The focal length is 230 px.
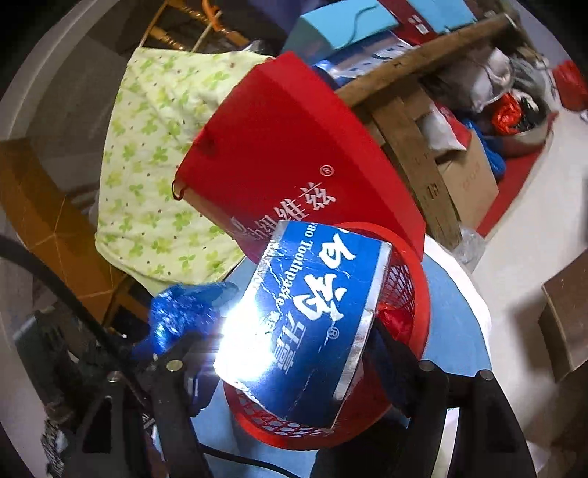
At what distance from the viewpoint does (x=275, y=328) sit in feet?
0.29

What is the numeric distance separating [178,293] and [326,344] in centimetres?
15.1

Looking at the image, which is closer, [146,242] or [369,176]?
[369,176]

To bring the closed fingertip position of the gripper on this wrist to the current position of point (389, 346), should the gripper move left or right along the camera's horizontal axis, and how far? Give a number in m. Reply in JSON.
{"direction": "right", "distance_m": 0.038}

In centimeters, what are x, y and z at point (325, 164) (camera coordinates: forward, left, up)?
(21.8, -2.8, 9.8)

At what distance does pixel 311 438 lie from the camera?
124 mm

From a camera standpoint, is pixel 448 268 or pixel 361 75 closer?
pixel 448 268

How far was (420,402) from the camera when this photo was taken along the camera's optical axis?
0.179 ft

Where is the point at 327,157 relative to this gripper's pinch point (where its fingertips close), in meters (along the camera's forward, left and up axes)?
(0.083, -0.030, 0.139)

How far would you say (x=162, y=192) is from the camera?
3.344 feet

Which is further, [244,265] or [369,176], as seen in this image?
[244,265]

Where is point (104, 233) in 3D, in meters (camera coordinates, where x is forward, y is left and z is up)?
(1.025, 1.218, 0.157)

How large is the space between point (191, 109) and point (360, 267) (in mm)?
819

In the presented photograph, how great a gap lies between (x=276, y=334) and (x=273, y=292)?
0.74 inches

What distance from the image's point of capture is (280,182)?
247mm

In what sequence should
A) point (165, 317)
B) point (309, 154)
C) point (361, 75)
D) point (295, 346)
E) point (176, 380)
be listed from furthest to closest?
point (361, 75), point (309, 154), point (165, 317), point (295, 346), point (176, 380)

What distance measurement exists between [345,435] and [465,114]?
1067mm

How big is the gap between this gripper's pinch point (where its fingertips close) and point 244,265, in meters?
0.76

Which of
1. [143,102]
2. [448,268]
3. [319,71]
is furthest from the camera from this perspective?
[143,102]

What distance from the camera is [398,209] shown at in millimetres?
261

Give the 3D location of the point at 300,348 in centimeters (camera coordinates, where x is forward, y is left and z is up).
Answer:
(8.5, -0.1, -3.6)

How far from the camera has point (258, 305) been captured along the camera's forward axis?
96 millimetres

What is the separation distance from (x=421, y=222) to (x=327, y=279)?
295 millimetres

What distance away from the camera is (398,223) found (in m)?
0.26

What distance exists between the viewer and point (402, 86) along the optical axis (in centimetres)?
34.8

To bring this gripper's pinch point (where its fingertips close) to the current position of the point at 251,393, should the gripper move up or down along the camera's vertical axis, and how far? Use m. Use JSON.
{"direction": "down", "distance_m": 0.018}

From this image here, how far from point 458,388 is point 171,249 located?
51.14 inches
